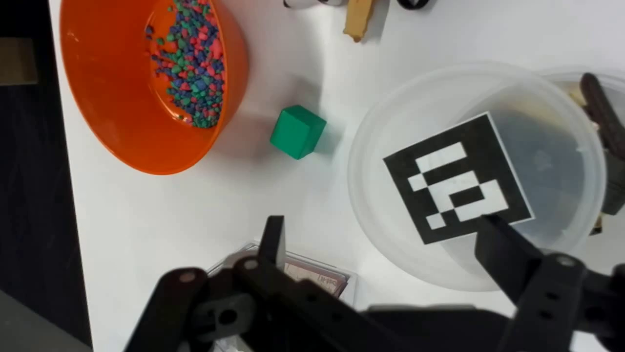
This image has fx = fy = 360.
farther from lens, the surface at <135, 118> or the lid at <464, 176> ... the surface at <135, 118>
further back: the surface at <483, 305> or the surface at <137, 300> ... the surface at <137, 300>
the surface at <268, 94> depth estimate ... 309 mm
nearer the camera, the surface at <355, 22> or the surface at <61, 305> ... the surface at <355, 22>
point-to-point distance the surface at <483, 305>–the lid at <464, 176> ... 147 mm
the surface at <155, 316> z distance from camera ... 91 mm
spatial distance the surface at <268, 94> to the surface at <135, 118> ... 136 mm
